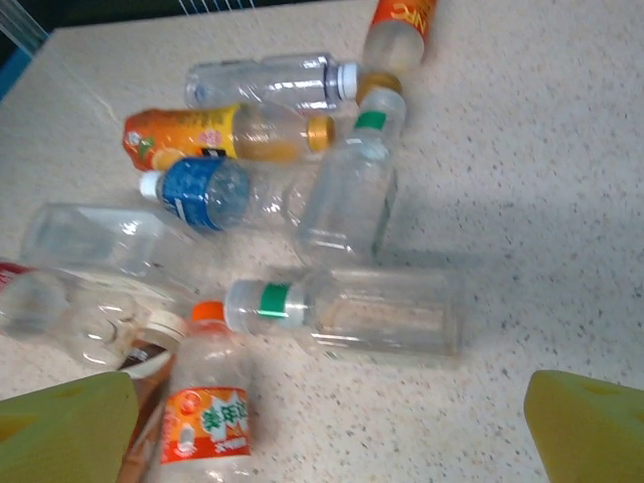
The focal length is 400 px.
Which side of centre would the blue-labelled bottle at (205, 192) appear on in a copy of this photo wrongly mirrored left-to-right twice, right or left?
Left.

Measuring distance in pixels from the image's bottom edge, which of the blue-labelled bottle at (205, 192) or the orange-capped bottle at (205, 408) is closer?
The orange-capped bottle.

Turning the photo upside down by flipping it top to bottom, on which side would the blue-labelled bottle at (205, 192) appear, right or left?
Left.

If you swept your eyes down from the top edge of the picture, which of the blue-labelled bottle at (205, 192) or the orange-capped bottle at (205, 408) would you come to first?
The blue-labelled bottle.

